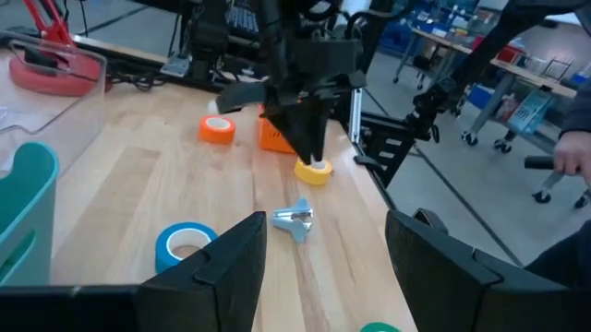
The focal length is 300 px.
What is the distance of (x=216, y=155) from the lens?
1.576ft

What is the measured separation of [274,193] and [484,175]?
314.7cm

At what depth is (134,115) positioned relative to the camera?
50.6 centimetres

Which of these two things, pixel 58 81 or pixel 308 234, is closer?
pixel 308 234

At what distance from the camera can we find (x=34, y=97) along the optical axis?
46.7 cm

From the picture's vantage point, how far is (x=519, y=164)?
354.4 centimetres

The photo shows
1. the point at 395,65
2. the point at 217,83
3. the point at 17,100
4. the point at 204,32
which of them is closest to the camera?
the point at 17,100

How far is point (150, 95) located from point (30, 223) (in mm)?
466

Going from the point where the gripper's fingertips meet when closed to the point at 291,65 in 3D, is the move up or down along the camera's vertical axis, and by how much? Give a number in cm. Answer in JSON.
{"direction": "up", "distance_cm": 12.4}

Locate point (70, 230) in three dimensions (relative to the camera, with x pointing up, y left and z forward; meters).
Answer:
(-0.061, 0.227, 0.295)

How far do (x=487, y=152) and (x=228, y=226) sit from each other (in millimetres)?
4026

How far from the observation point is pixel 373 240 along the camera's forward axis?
0.417 meters

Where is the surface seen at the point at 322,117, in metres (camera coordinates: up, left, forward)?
(0.059, -0.029, 0.346)

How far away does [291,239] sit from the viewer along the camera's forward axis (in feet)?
1.224

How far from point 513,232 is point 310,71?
253.0 cm

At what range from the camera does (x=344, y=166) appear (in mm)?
577

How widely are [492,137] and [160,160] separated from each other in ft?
14.267

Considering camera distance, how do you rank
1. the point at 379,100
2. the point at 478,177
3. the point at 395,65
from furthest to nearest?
the point at 395,65 > the point at 379,100 > the point at 478,177

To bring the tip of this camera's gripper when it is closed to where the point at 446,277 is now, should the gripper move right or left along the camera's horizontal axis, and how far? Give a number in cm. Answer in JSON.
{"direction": "right", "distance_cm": 2.5}

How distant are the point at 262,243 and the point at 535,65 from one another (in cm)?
425.7

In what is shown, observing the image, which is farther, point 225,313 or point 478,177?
point 478,177

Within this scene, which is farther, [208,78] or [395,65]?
[395,65]

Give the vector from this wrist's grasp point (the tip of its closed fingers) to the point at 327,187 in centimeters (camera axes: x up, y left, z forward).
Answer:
(-1.2, -3.9, 38.6)

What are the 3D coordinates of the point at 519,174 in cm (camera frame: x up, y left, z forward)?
(-6.6, -244.7, 327.1)

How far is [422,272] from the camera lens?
3.18 inches

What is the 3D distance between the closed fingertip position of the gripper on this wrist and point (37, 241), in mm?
198

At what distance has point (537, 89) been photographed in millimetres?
3190
